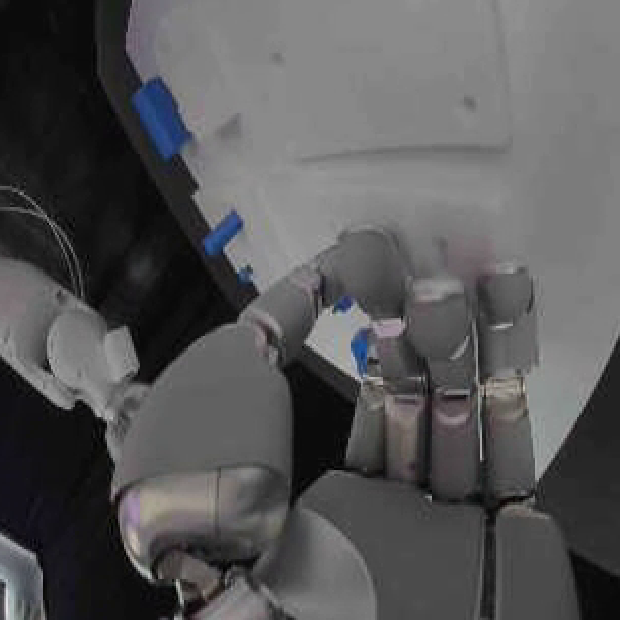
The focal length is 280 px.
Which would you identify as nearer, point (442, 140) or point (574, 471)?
point (442, 140)

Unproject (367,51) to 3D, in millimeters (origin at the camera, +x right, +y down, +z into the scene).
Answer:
(17, -68, 74)

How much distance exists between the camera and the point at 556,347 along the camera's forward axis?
0.296 ft

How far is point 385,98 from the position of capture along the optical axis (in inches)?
3.17

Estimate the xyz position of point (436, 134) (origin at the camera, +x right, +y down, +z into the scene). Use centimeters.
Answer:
(4.0, -4.6, 7.6)

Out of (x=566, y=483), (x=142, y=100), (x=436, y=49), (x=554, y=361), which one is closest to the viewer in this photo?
(x=436, y=49)

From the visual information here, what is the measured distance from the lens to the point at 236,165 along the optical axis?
20.3 centimetres

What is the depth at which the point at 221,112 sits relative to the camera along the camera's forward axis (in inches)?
5.90

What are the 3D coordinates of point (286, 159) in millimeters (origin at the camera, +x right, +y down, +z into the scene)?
(-14, -70, 151)

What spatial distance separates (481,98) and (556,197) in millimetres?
36

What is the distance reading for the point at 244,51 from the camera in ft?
0.383

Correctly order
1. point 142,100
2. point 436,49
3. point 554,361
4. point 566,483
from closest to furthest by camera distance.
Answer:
point 436,49
point 554,361
point 566,483
point 142,100

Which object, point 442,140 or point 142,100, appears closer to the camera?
point 442,140

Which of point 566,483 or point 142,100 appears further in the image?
point 142,100

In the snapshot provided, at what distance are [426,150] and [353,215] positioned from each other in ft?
0.155

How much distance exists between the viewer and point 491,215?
0.078 metres

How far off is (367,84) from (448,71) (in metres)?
0.029

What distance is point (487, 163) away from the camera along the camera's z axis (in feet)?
0.245

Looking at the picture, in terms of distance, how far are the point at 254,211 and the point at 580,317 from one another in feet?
0.692

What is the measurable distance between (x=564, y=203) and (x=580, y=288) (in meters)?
0.029

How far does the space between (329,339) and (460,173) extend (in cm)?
23.2

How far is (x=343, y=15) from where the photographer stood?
0.232 feet

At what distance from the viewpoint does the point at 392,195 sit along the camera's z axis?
104 millimetres
